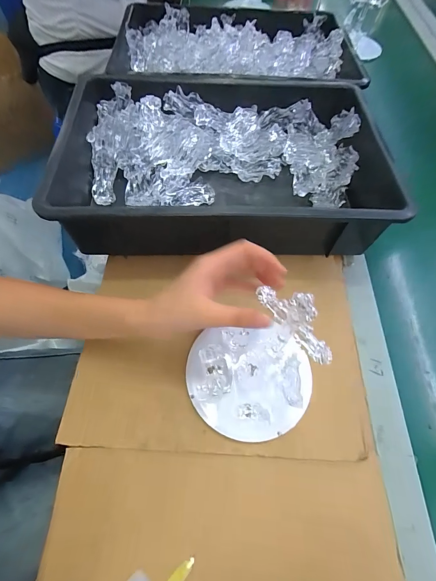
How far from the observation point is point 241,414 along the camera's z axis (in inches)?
11.45

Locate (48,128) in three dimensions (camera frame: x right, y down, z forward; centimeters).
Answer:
(-78.5, -75.2, 137.4)

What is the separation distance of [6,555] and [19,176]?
154.3cm

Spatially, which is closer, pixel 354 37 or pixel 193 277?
pixel 193 277

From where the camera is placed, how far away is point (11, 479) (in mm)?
375

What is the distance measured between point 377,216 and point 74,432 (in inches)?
14.99

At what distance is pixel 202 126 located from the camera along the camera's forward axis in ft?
1.440

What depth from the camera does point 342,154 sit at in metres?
0.430

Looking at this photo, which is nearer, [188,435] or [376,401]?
[188,435]

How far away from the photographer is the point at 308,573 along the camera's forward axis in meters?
0.260

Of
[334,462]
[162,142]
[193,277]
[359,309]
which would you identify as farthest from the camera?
[162,142]

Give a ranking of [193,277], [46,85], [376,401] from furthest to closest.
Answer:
[46,85]
[376,401]
[193,277]

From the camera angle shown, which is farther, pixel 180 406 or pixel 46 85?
pixel 46 85

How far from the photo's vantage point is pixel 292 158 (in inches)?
17.57

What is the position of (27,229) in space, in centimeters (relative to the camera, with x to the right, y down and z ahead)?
(-71.4, -22.8, 111.0)

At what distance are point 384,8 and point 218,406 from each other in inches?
34.75

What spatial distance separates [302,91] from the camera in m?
0.434

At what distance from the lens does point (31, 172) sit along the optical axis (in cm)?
140.0

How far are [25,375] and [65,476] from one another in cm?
17.9

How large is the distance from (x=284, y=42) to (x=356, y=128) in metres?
0.216

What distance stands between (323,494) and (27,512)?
0.322 meters

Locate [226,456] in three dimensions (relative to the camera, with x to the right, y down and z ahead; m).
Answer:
(0.008, 0.160, 0.284)

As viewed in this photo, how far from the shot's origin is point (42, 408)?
14.93 inches
